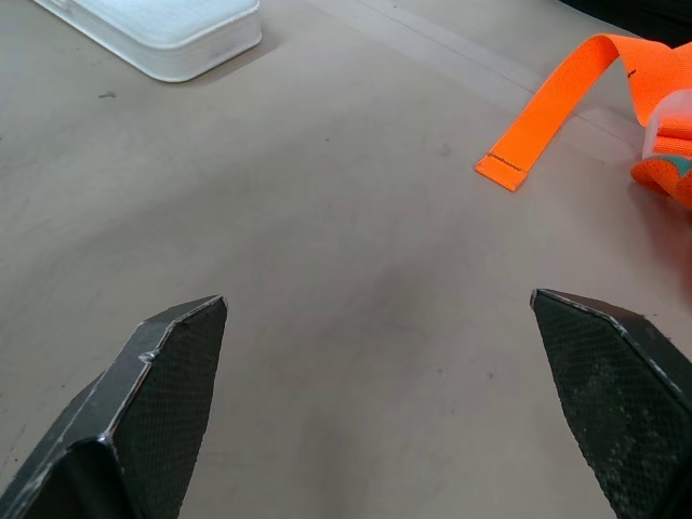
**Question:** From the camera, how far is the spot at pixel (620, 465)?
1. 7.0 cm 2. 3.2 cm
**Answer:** 1.

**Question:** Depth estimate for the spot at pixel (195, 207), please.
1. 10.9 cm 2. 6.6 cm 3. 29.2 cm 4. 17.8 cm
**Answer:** 4.

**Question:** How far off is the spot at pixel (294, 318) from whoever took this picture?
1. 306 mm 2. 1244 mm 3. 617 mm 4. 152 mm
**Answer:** 4.

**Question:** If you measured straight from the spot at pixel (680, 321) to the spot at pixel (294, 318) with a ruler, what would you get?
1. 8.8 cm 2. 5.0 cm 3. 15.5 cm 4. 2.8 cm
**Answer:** 3.

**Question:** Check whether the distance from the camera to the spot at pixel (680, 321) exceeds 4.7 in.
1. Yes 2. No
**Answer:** 1.

